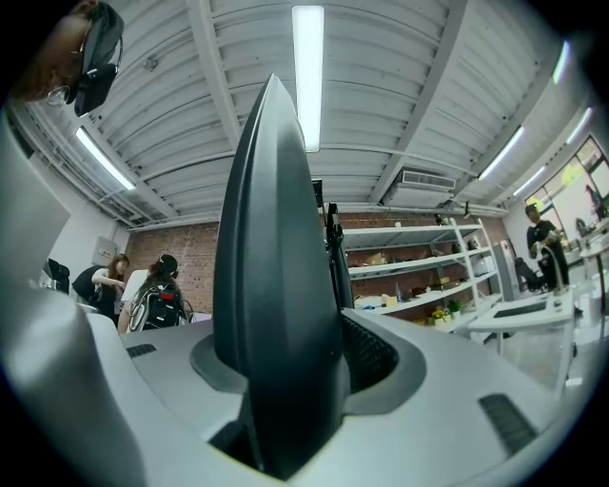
> Which one is more distant from the lens: point (358, 213) or point (397, 172)?
point (358, 213)
> Which one is more distant from the lens: point (226, 129) or point (370, 215)?
point (370, 215)
> Which one is more distant from the lens: point (425, 319) or point (358, 119)?
point (425, 319)
